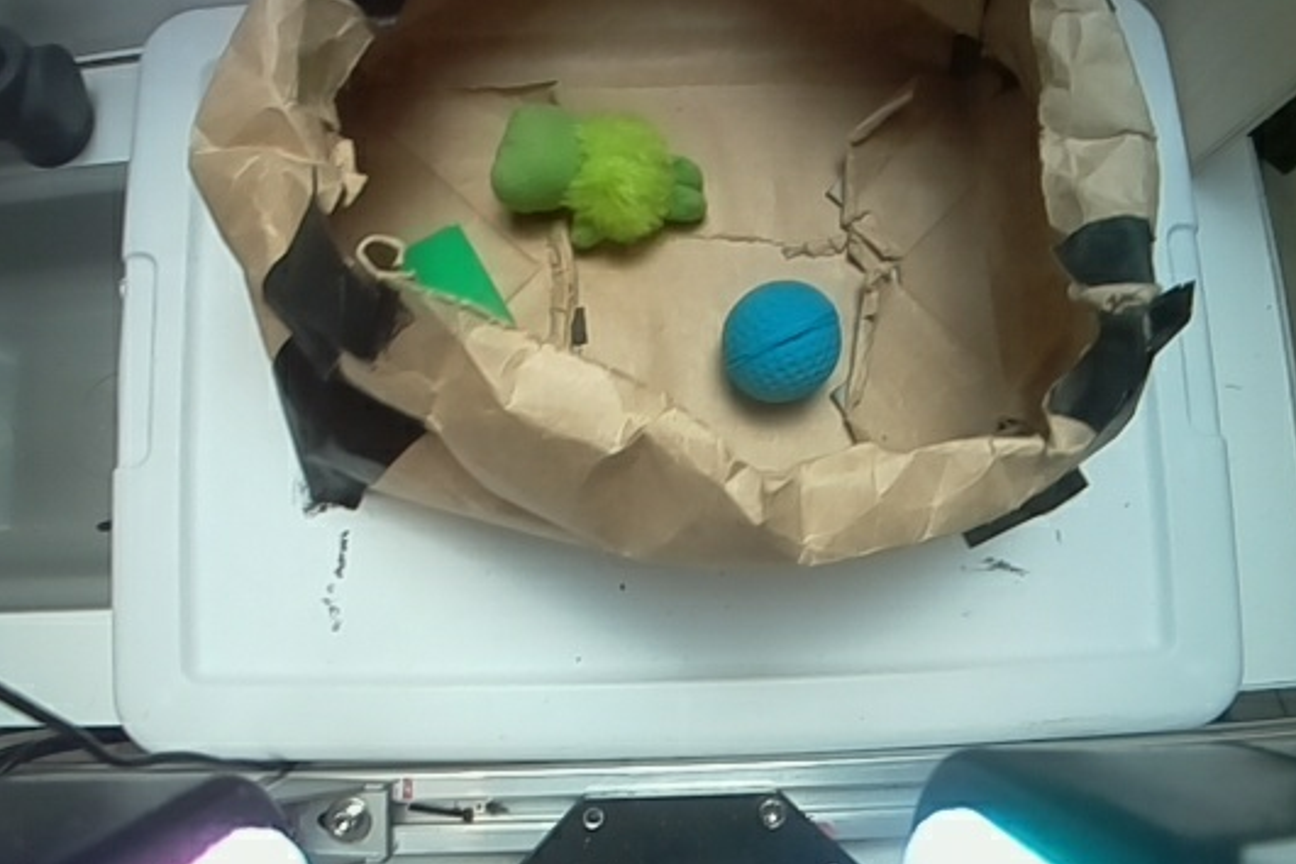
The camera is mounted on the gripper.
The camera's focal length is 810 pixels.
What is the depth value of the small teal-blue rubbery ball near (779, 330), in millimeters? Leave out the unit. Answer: 258
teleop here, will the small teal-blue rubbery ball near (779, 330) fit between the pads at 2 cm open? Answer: no
